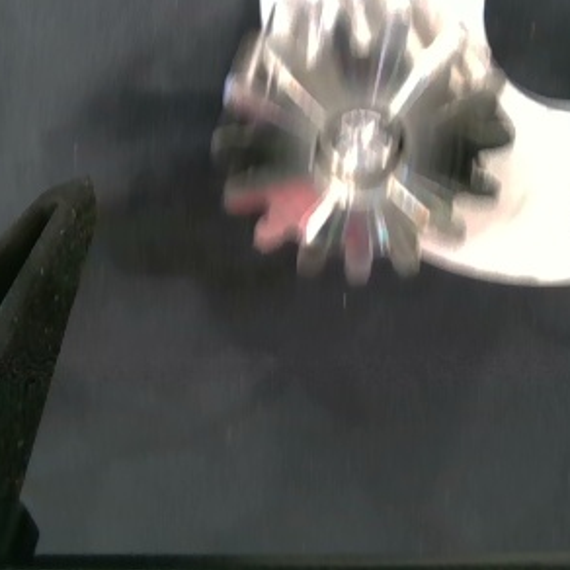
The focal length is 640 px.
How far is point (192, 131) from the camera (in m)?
0.150
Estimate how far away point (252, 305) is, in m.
0.178
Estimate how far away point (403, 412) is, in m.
0.197
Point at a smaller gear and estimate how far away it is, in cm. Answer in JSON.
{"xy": [360, 127], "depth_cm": 10.6}
